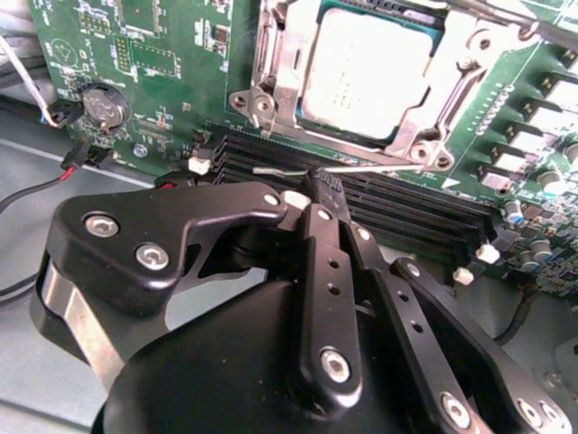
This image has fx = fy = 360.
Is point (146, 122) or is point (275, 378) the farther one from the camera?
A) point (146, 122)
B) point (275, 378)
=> A
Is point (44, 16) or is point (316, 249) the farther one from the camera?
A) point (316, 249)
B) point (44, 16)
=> B
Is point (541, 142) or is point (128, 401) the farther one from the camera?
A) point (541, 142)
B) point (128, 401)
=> A
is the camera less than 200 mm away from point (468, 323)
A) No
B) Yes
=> B
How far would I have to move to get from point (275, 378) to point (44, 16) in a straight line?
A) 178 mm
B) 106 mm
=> A
